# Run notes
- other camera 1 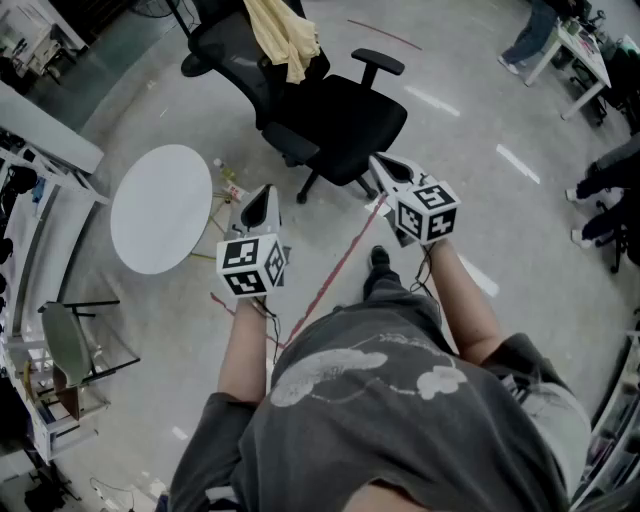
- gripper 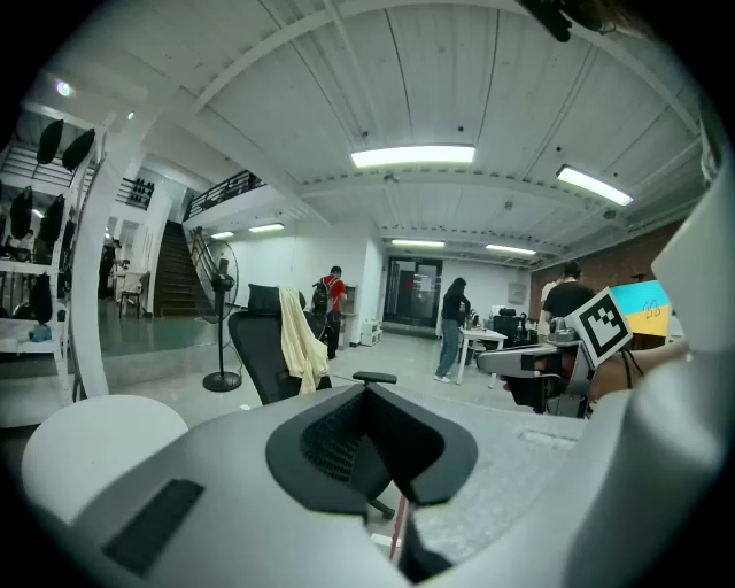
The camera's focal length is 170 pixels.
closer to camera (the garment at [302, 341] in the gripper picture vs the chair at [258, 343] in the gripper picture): The chair.
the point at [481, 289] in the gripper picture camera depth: 4.84 m.
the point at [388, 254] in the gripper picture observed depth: 5.40 m.
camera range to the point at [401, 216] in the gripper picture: 3.48 m.
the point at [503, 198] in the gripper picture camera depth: 2.14 m.
